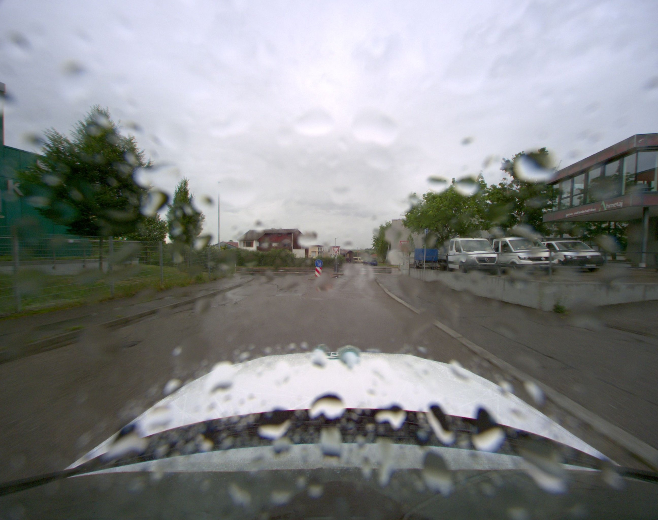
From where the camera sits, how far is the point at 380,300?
905 centimetres

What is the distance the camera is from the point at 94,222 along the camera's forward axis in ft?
38.7

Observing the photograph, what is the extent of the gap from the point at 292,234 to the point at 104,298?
5019 centimetres

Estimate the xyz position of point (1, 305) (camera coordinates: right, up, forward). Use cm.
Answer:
(-852, -118, 632)

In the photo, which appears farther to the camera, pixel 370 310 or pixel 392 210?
pixel 392 210

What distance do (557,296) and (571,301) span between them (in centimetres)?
44

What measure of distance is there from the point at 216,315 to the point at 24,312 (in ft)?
14.4

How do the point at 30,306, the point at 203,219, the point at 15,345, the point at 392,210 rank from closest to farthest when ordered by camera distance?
1. the point at 15,345
2. the point at 30,306
3. the point at 203,219
4. the point at 392,210

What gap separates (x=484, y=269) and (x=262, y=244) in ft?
173

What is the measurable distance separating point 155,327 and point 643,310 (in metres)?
11.4

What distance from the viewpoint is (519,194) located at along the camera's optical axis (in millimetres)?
22349

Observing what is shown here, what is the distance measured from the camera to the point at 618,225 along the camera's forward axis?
23539 millimetres

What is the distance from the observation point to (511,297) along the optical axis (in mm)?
7656

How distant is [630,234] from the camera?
18.2 metres

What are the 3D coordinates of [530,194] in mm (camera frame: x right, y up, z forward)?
(17775, 5651, 22164)

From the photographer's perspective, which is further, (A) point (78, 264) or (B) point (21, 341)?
(A) point (78, 264)

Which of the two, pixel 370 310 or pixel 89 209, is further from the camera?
pixel 89 209

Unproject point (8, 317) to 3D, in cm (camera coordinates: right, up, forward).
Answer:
(-754, -135, 571)

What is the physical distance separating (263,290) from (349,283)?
5540mm

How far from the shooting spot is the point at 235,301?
937 cm

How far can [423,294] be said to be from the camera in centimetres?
1026

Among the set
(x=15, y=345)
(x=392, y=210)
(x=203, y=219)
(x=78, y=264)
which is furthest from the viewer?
(x=392, y=210)

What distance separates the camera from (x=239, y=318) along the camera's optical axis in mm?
6486
